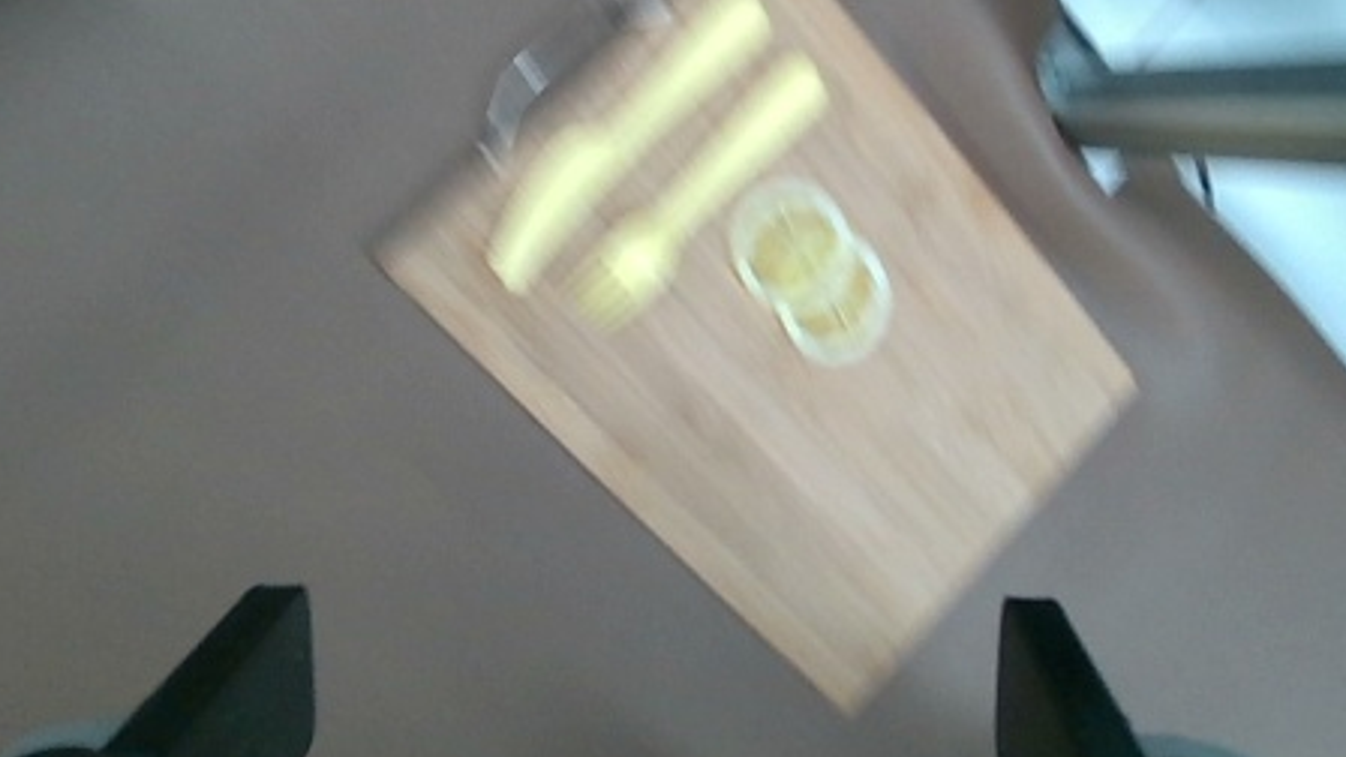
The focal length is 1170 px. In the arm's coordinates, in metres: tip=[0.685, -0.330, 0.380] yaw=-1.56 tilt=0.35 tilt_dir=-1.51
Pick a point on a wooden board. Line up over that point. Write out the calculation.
Wooden board: pixel (836, 500)
Where the gripper would land: (421, 311)
Offset right in the picture ≈ 0.201 m
Offset up in the picture ≈ -0.112 m
Picture right, in the arm's axes = (cos(yaw), sin(yaw)) = (cos(-1.56), sin(-1.56)) = (0.011, -1.000)
Picture up, in the arm's axes = (-sin(yaw), cos(yaw)) = (1.000, 0.011)
Move = offset right × picture right + offset up × picture up = 0.201 × (0.011, -1.000) + (-0.112) × (1.000, 0.011) = (-0.110, -0.202) m
Target = tip + move = (0.685, -0.330) + (-0.110, -0.202) = (0.575, -0.532) m
Distance to move = √((-0.110)² + (-0.202)²) = 0.230 m
Lined up to begin with (within 0.02 m)? 0.230 ≥ 0.02, so no
